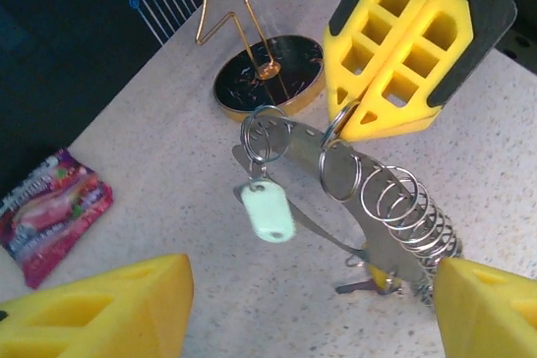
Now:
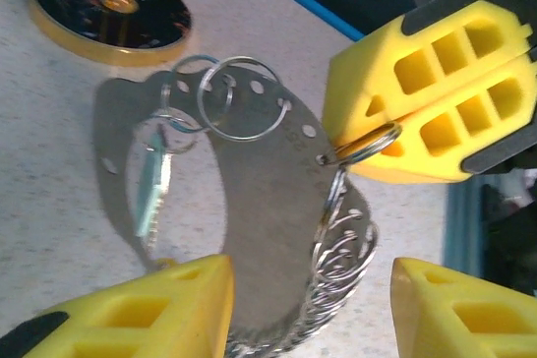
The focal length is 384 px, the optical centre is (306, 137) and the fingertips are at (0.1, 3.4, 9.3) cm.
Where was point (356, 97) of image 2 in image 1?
[328, 95]
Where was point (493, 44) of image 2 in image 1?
out of view
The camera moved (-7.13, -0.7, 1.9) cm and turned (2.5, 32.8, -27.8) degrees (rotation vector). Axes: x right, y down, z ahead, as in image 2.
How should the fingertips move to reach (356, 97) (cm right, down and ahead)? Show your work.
Same point in image 1: (328, 95)
Lens distortion: small
With the camera's turn undone = (328, 95) rotated by (-2.5, -32.8, 27.8) degrees = (116, 66)
Parallax in x = 116 - 356 = -240 px
Pixels from centre = 116 - 306 = -190 px
Depth = (focal length · move right - pixels from centre · move ahead) / parallax = (384 · (-7.13) - (-190) · 1.9) / (-240) = (-2737.92 - (-361)) / (-240) = -2376.92 / (-240) = 9.9 cm
Right of the camera = (x - centre x) · depth / focal length = (356 - 306) · 9.9 / 384 = 1.3 cm
Down from the camera = (y - centre y) · depth / focal length = (97 - 137) · 9.9 / 384 = -1.0 cm
Offset = (right, down, depth) - fingertips = (1.3, -1.0, 9.9) - (0.1, 3.4, 9.3) = (1.2, -4.4, 0.6) cm
Between the fingers? no
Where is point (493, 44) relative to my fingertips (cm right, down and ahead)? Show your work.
Same point in image 1: out of view, so can't triangulate
Depth by eye ≈ 11.0 cm
Right of the camera = (x - centre x) · depth / focal length = (493 - 306) · 11.0 / 384 = 5.4 cm
Down from the camera = (y - centre y) · depth / focal length = (44 - 137) · 11.0 / 384 = -2.7 cm
Offset = (right, down, depth) - fingertips = (5.4, -2.7, 11.0) - (0.1, 3.4, 9.3) = (5.3, -6.1, 1.7) cm
Between the fingers? no
